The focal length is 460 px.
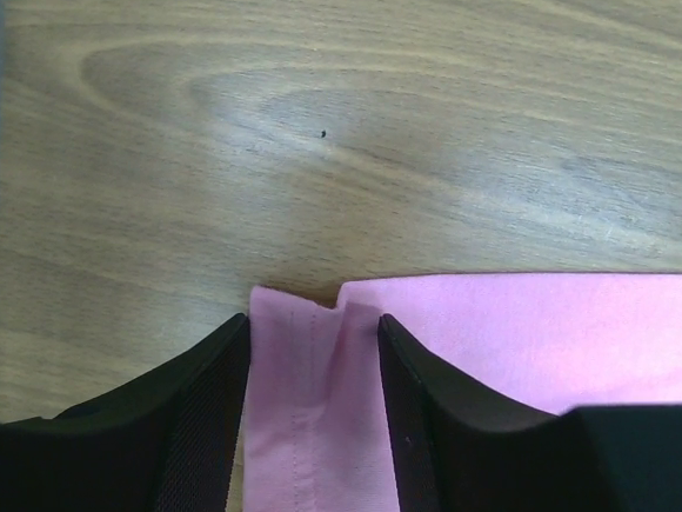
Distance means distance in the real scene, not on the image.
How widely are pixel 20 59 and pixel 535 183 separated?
16.6 centimetres

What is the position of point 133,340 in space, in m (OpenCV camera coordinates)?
(-0.071, 0.029, 0.155)

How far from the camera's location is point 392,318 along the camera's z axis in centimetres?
14.0

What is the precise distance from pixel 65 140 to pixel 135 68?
33mm

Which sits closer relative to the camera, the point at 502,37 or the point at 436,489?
the point at 436,489

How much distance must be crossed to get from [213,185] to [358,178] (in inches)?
1.82

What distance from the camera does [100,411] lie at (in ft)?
0.237

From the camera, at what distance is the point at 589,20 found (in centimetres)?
14.0

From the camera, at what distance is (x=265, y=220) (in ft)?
0.489

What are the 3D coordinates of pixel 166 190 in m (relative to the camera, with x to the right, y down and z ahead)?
(-0.056, -0.021, 0.148)

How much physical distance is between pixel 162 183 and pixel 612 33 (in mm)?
145

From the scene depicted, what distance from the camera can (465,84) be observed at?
0.142m

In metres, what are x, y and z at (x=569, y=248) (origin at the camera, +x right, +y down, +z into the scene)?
(0.074, -0.002, 0.150)

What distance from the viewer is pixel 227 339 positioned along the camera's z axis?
118 mm

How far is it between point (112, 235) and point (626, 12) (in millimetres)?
174

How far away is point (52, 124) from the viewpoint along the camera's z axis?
0.145 metres

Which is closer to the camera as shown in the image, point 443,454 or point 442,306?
point 443,454

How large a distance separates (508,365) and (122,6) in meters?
0.167

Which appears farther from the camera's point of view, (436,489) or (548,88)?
(548,88)

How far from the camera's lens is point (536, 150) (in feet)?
0.476

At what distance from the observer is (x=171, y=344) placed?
0.510ft
